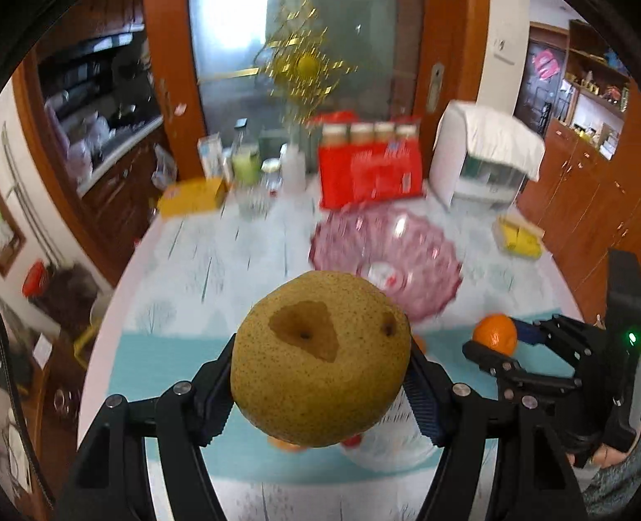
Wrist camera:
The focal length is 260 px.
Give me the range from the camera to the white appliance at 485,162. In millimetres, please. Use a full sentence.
The white appliance at 485,162 sits 504 mm from the camera.
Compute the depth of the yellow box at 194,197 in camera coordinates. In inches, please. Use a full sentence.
The yellow box at 194,197 lies at roughly 23.0 in from the camera.
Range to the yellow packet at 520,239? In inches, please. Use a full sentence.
From where the picture was taken, the yellow packet at 520,239 is about 19.2 in away.
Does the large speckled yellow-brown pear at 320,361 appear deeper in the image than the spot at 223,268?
No.
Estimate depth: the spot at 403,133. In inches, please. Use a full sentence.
The estimated depth of the spot at 403,133 from the camera is 22.0 in.
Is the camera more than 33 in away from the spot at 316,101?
No.
